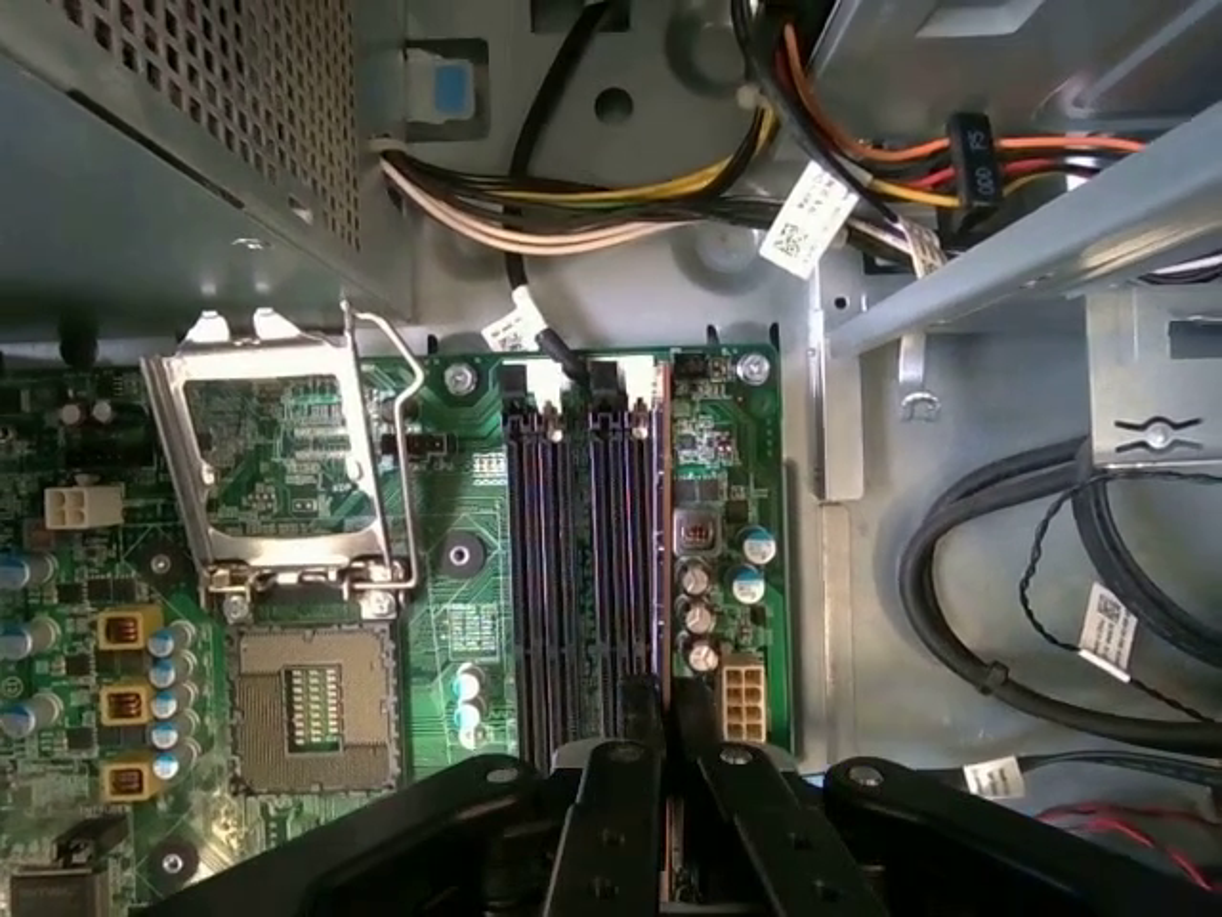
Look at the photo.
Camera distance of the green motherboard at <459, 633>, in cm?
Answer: About 18.8 centimetres from the camera.
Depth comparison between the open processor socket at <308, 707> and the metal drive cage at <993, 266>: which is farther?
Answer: The open processor socket, by depth.
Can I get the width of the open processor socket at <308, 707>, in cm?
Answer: 4.0 centimetres wide.
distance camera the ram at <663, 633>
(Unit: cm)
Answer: Roughly 17.5 centimetres.
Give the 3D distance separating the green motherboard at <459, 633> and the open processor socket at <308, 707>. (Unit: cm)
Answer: About 4.2 centimetres.
